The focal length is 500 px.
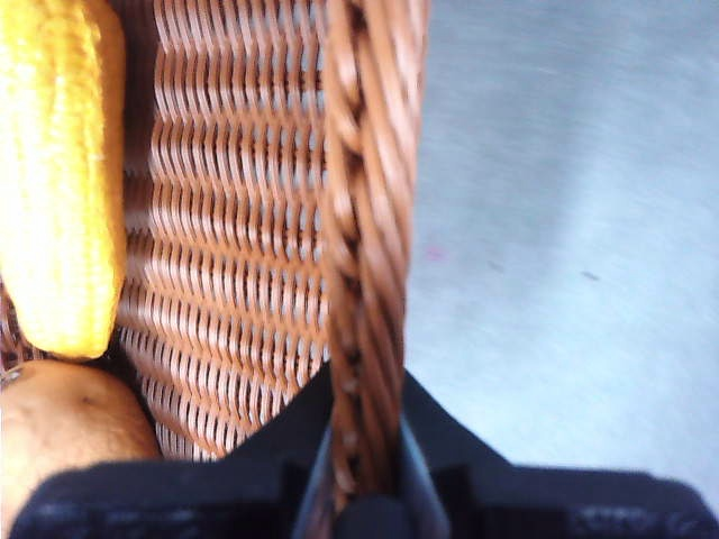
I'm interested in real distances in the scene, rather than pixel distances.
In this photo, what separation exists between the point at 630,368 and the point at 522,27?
0.687 feet

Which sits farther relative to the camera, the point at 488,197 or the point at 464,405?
the point at 464,405

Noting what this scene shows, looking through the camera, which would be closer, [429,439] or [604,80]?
[429,439]

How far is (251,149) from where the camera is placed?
0.566 ft

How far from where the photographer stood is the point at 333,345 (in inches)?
3.81

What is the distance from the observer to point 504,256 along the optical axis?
0.304 meters

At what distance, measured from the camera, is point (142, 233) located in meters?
0.201

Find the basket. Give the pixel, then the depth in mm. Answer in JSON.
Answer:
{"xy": [365, 225], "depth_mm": 88}

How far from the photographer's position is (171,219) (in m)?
0.193

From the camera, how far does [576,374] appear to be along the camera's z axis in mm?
312

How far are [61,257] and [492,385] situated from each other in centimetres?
24.5

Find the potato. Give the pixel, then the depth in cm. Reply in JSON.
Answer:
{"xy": [69, 421], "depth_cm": 19.0}

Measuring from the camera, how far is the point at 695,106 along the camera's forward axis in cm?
27.9

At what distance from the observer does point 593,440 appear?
0.319 metres

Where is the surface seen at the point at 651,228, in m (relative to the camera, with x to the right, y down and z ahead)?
(0.162, -0.023, 0.293)

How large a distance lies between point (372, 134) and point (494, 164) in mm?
226

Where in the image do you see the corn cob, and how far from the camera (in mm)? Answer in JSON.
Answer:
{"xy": [62, 181], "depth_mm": 182}

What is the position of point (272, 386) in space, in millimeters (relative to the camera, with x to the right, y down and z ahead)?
(-34, 42, 180)

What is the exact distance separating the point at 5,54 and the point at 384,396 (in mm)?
169
